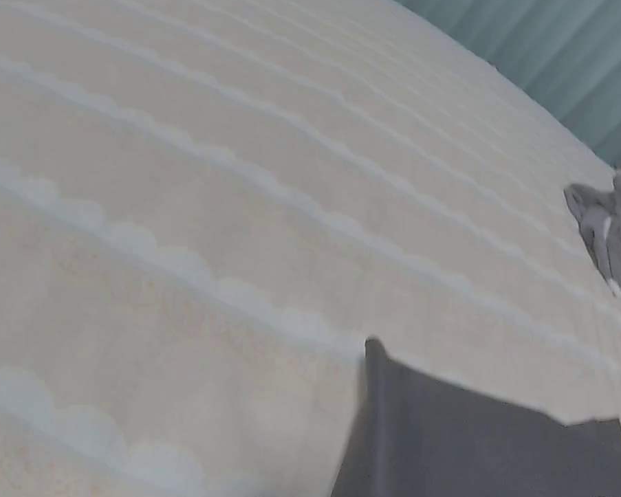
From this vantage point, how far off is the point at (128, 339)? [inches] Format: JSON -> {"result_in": 5.2}
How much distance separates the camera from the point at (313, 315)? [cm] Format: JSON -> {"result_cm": 16.5}
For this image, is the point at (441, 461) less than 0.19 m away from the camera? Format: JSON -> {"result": true}
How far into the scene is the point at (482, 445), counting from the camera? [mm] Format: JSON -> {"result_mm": 129}
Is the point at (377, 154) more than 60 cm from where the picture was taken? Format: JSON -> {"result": false}
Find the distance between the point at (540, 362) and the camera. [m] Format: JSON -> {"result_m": 0.194}
